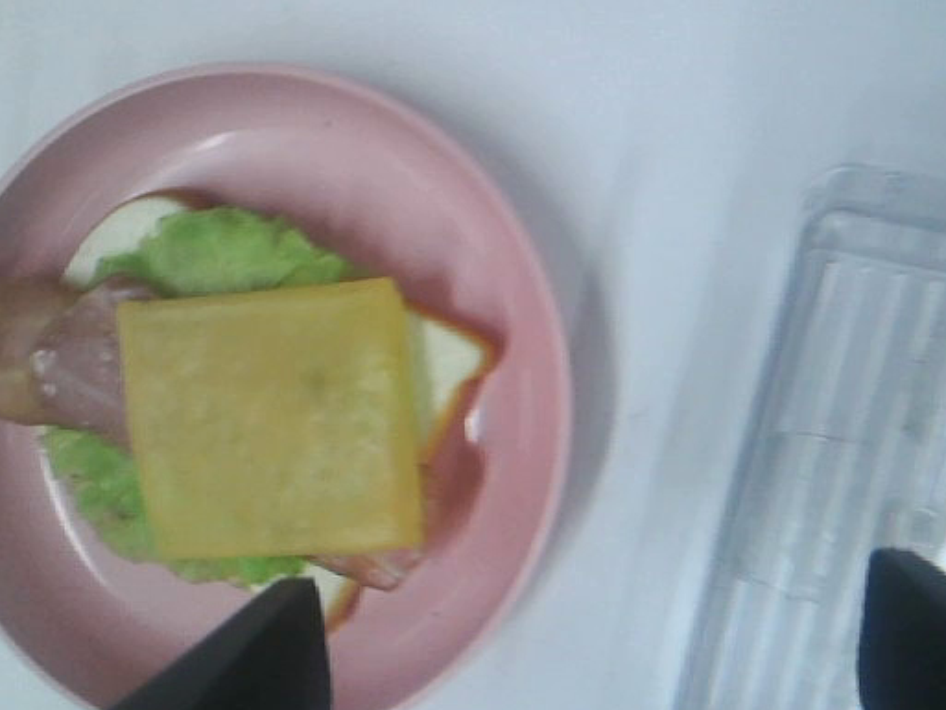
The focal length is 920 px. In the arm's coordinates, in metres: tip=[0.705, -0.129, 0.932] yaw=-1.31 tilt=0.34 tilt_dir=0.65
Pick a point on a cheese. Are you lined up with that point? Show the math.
Cheese: pixel (270, 410)
Where the gripper would land: (636, 459)
Offset right in the image ~ -0.107 m
Offset up in the image ~ 0.016 m
Image right, in the arm's axes = (cos(yaw), sin(yaw)) = (cos(-1.31), sin(-1.31)) = (0.258, -0.966)
Image up, in the arm's axes = (-sin(yaw), cos(yaw)) = (0.966, 0.258)
Move = offset right * image right + offset up * image up = -0.107 * (0.258, -0.966) + 0.016 * (0.966, 0.258) = (-0.012, 0.107) m
New position = tip + move = (0.705, -0.129) + (-0.012, 0.107) = (0.693, -0.022) m
Distance to move = sqrt((-0.012)**2 + 0.107**2) = 0.108 m
Lined up (within 0.02 m)? 0.108 >= 0.02, so no
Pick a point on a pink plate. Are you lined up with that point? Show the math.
Pink plate: pixel (299, 142)
Where the gripper would land: (636, 459)
Offset right in the image ~ -0.104 m
Offset up in the image ~ 0.099 m
Image right, in the arm's axes = (cos(yaw), sin(yaw)) = (cos(-1.31), sin(-1.31)) = (0.258, -0.966)
Image up, in the arm's axes = (-sin(yaw), cos(yaw)) = (0.966, 0.258)
Move = offset right * image right + offset up * image up = -0.104 * (0.258, -0.966) + 0.099 * (0.966, 0.258) = (0.069, 0.126) m
New position = tip + move = (0.705, -0.129) + (0.069, 0.126) = (0.774, -0.003) m
Distance to move = sqrt(0.069**2 + 0.126**2) = 0.144 m
Lined up (within 0.02 m)? 0.144 >= 0.02, so no
